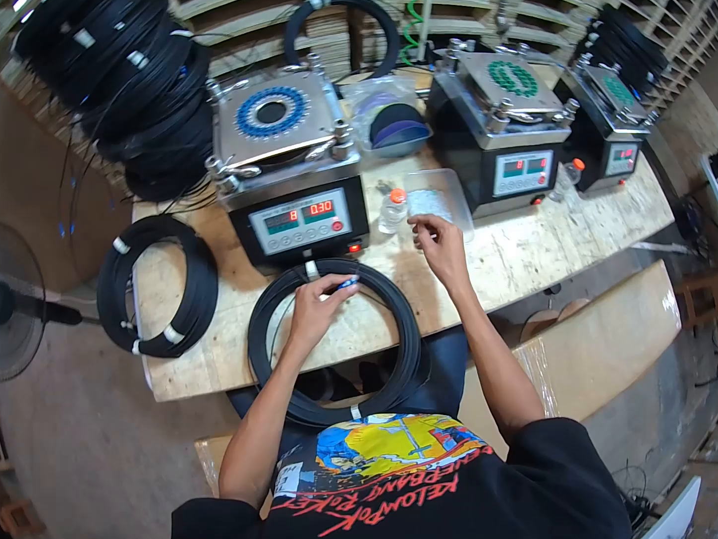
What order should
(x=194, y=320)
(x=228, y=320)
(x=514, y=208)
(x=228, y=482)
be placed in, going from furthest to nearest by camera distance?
(x=514, y=208)
(x=228, y=320)
(x=194, y=320)
(x=228, y=482)

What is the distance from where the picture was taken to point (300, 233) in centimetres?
50.0

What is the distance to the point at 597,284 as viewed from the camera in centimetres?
135.3

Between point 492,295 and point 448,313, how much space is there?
108 mm

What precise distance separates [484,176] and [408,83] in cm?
29.5

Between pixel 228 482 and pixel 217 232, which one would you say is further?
pixel 217 232

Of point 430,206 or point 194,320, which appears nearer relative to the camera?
point 194,320

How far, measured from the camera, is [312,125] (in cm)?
39.6

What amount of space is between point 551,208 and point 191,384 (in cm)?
93.7

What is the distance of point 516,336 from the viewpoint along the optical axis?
1.372m

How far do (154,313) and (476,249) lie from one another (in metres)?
0.749

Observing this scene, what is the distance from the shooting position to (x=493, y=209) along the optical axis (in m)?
0.651

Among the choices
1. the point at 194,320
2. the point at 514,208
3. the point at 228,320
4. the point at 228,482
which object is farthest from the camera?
the point at 514,208

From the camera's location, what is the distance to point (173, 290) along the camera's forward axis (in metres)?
0.601

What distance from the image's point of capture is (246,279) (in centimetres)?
60.8

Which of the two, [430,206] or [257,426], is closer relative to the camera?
[257,426]

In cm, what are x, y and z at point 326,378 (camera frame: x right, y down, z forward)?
(-9.3, 31.7, 84.9)

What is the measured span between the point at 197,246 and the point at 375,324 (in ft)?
1.276

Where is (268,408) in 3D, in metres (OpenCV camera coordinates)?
(-0.132, 0.203, 0.398)

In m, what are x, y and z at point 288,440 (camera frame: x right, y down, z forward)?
(-0.139, 0.339, 0.524)

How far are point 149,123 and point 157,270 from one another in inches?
13.38

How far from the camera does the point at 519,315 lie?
4.376ft

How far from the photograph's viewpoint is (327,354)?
0.572 metres
